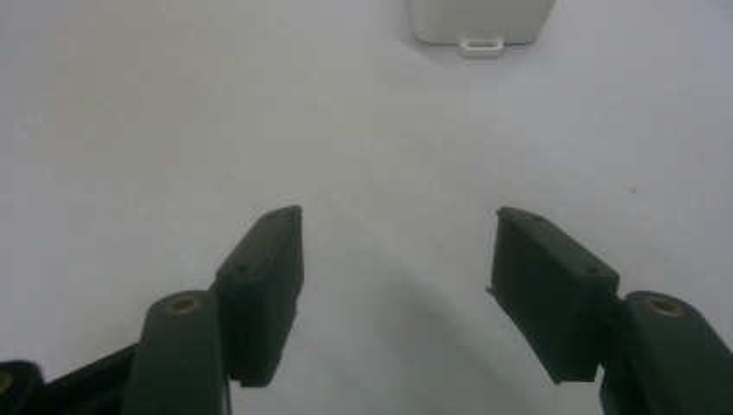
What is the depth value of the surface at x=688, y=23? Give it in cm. 21.4 centimeters
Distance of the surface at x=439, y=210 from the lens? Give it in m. 0.154 meters
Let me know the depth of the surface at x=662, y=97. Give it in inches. 7.3 inches
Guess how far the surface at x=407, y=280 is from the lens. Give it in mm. 140 millimeters
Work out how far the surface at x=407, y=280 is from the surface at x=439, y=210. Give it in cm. 3.3 centimeters
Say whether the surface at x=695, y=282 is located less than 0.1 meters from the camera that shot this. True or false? False
